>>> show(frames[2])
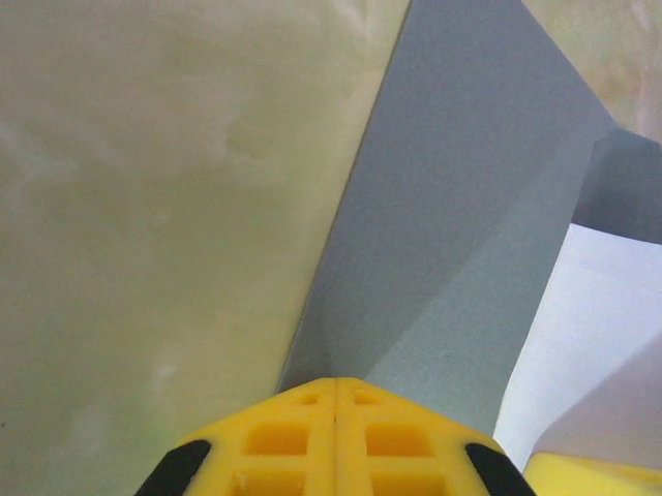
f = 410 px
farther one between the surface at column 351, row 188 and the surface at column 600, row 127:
The surface at column 600, row 127
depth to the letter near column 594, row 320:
144mm
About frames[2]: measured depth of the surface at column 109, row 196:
65mm
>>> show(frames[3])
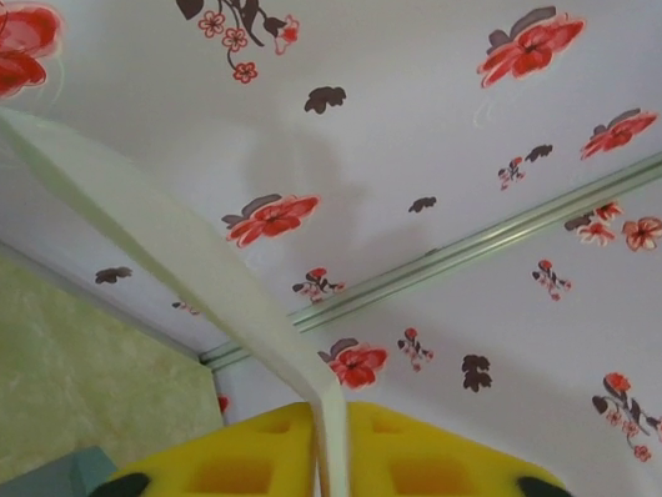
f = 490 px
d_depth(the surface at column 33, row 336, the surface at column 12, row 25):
109mm
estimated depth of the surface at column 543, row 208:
821mm
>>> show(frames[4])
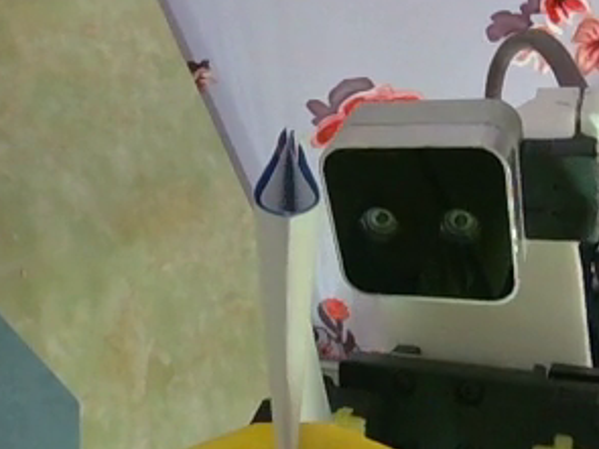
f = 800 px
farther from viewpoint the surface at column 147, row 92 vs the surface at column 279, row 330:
The surface at column 147, row 92
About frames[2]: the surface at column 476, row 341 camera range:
125mm
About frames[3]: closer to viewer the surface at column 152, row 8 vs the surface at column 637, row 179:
The surface at column 152, row 8
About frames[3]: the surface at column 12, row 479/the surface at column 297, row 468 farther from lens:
The surface at column 12, row 479
